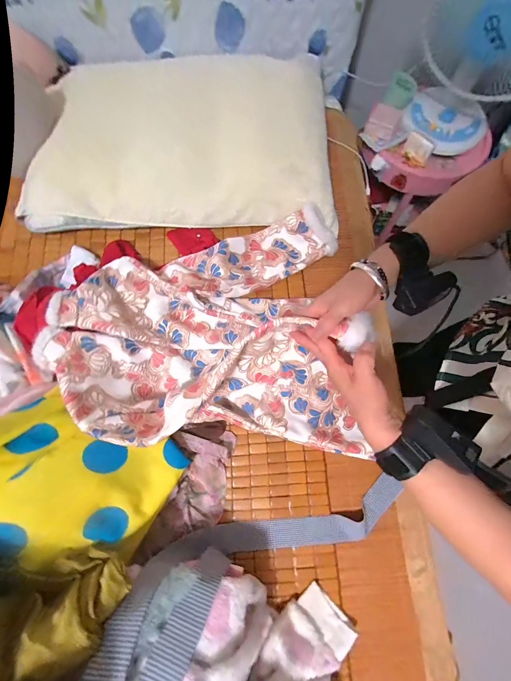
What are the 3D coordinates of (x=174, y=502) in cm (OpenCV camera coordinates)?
(-14.8, 29.5, 52.1)

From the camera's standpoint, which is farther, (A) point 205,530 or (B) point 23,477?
(A) point 205,530

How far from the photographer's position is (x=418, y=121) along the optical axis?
74.0 centimetres

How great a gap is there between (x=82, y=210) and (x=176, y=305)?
11.43 inches

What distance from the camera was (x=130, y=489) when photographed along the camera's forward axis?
17.63 inches

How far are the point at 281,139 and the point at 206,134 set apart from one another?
149 mm

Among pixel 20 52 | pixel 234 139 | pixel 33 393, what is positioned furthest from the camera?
pixel 20 52

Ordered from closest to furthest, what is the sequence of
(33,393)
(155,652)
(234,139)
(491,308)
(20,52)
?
(155,652), (491,308), (33,393), (234,139), (20,52)

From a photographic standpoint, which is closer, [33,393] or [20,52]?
[33,393]

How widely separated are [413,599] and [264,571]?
260mm

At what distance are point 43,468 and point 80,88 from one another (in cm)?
75.5

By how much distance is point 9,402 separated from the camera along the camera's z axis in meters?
0.460

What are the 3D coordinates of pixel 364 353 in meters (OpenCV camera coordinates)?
(0.118, 0.014, 0.309)

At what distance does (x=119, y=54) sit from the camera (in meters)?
0.673

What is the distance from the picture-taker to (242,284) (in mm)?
611

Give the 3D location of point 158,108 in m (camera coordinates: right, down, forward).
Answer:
(-0.199, -0.476, 0.586)

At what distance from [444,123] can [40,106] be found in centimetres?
97.9

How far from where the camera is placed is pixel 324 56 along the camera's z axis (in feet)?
2.240

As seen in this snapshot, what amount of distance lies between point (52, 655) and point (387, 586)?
507 millimetres

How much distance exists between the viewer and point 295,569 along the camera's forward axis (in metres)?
0.500

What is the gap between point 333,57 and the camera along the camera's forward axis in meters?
0.690

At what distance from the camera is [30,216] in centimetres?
62.4
